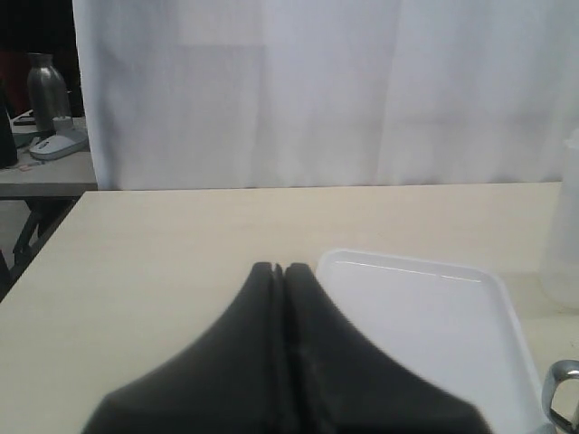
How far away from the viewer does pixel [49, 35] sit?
About 1.115 meters from the camera.
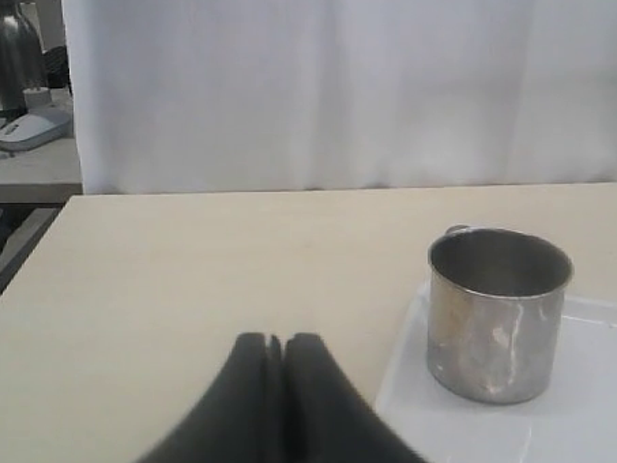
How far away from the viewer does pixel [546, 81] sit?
About 0.650 meters from the camera.
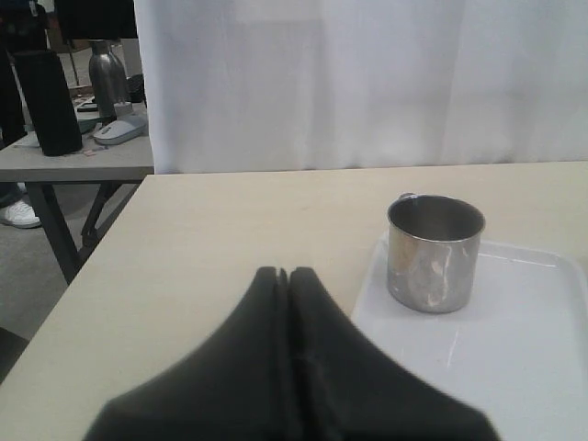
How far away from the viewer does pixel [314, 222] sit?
About 0.571 meters from the camera.
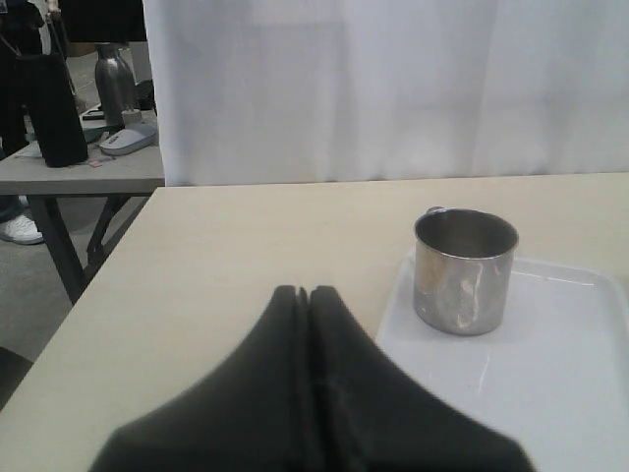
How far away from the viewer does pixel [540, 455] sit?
About 0.320 meters from the camera.
